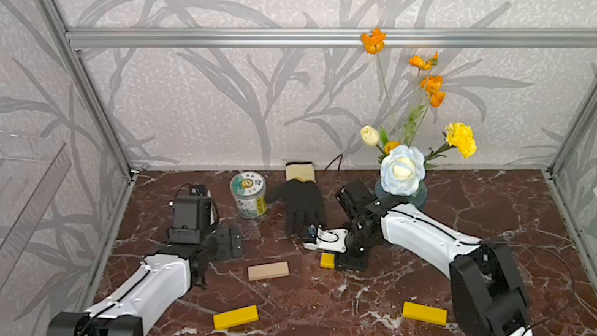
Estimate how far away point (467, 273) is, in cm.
61.2
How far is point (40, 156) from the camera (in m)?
0.904
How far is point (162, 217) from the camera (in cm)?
113.4
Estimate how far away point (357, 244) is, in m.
0.907
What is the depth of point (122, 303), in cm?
52.1
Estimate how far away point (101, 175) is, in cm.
115.5
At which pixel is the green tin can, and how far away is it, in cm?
(248, 188), 108.5 cm
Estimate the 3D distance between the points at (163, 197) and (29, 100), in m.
0.384
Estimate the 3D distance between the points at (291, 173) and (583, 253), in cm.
76.1
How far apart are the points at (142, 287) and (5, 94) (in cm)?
52.0
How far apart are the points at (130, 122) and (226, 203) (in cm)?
32.1
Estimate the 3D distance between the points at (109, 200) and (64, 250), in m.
0.232
